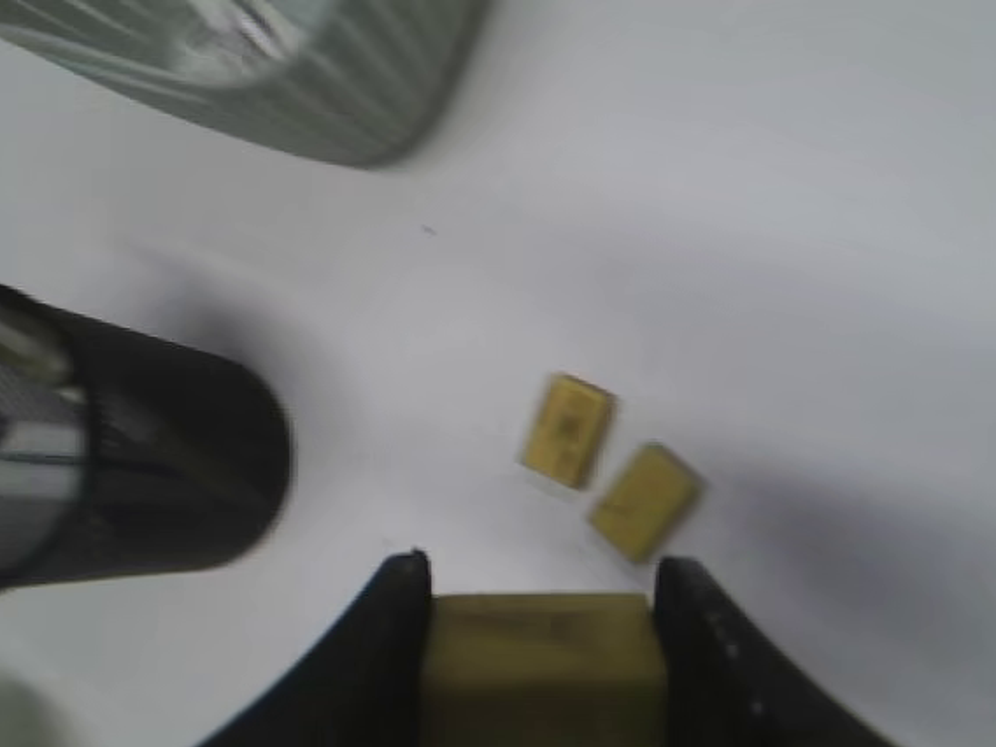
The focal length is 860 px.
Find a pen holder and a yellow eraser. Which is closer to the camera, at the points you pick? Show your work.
Pen holder: at (120, 463), depth ≈ 22.9 cm
Yellow eraser: at (542, 675), depth ≈ 10.1 cm
Depths: 10.1 < 22.9
Closer: yellow eraser
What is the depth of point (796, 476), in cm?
26.3
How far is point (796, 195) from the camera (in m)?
0.272
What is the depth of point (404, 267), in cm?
29.9
